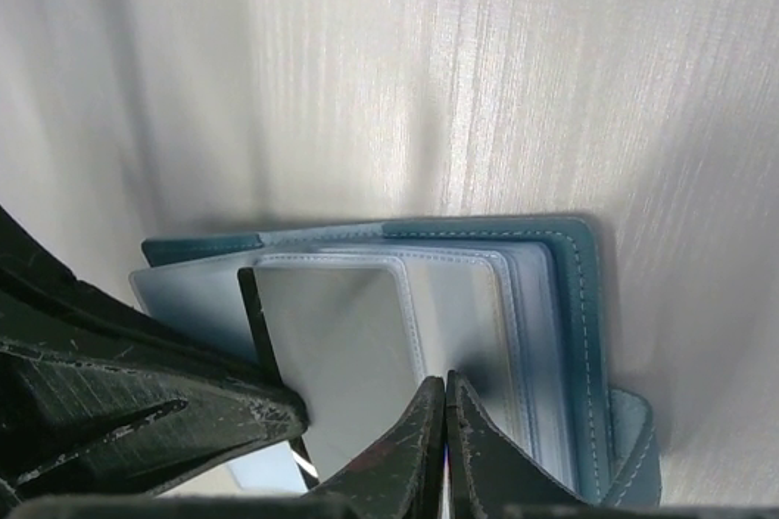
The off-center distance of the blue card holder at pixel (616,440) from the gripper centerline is 4.0 centimeters to the right.
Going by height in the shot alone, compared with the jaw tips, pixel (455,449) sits lower.
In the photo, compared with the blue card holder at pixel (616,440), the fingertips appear higher.
